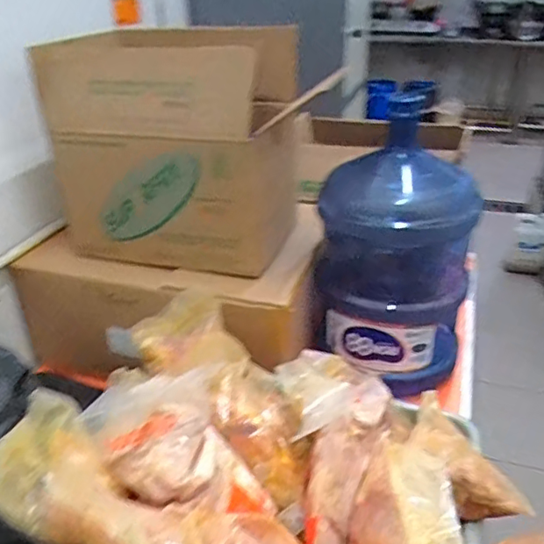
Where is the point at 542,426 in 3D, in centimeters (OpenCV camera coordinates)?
(95.0, 54.4, 193.0)

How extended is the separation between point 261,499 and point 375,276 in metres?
0.439

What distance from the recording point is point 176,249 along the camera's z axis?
35.32 inches

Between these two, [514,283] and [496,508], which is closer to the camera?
[496,508]

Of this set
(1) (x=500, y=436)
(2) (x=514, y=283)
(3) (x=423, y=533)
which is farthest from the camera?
(2) (x=514, y=283)

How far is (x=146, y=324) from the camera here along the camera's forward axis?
2.635ft

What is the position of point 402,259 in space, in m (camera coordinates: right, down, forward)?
(0.206, -0.020, 0.868)

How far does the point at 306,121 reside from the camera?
1238 mm

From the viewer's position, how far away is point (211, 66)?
2.522ft

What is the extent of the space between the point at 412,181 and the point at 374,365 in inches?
12.34

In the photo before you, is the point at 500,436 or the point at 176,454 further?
the point at 500,436

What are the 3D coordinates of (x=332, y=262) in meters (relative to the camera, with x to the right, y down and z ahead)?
(0.105, -0.016, 0.947)

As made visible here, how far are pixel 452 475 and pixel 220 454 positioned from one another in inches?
9.88

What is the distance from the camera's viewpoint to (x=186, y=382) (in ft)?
2.006

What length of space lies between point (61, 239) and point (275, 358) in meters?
0.427

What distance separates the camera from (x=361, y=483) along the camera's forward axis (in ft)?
1.824

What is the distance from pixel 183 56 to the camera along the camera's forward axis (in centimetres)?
77.7

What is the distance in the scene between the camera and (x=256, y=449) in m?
0.648

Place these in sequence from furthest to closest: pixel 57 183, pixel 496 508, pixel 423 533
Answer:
pixel 57 183, pixel 496 508, pixel 423 533

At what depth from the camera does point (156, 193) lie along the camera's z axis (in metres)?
0.863

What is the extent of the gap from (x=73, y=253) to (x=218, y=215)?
0.947ft

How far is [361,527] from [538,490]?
3.904 ft
